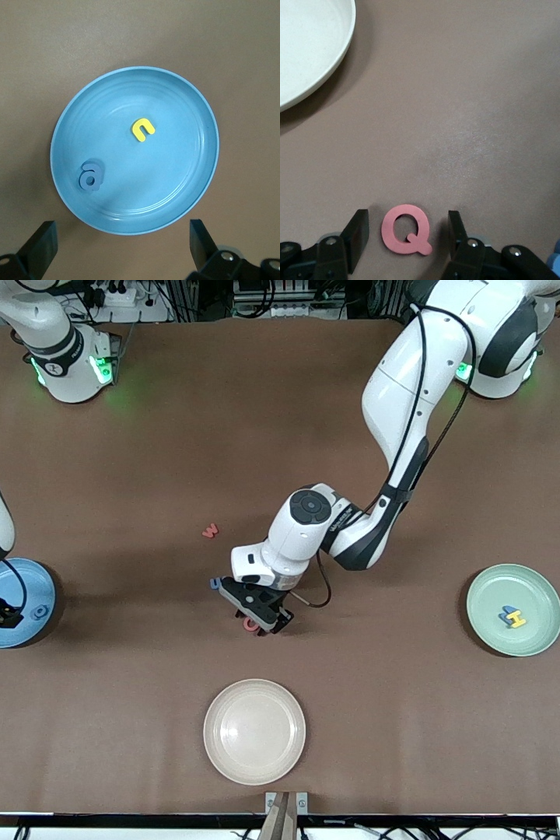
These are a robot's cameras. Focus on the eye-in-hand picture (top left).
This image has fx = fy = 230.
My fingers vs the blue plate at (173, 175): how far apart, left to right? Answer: 5.7 centimetres to the right, more or less.
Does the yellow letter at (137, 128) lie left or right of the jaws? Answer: Right, no doubt.
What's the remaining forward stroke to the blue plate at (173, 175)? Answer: Approximately 12.8 centimetres.
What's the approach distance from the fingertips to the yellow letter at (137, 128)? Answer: 10.3 centimetres more.
